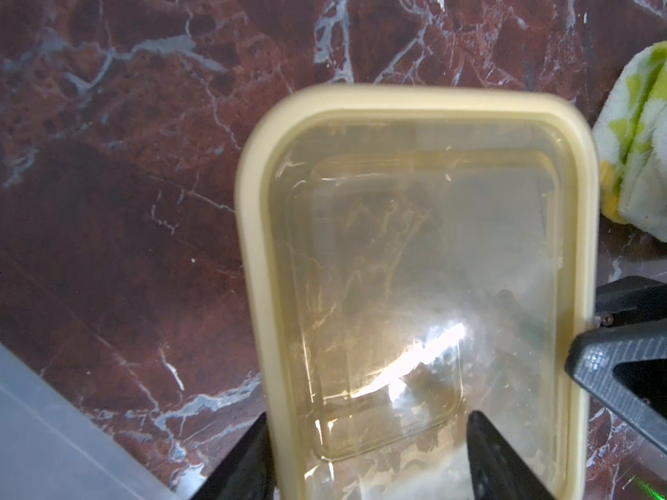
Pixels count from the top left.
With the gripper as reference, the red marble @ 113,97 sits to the left.
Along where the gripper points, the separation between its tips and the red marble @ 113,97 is 2.5 in.
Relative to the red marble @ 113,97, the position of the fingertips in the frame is lower.
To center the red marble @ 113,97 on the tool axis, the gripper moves 3.9 in to the left and 3.5 in up.
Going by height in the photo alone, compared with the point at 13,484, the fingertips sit higher.
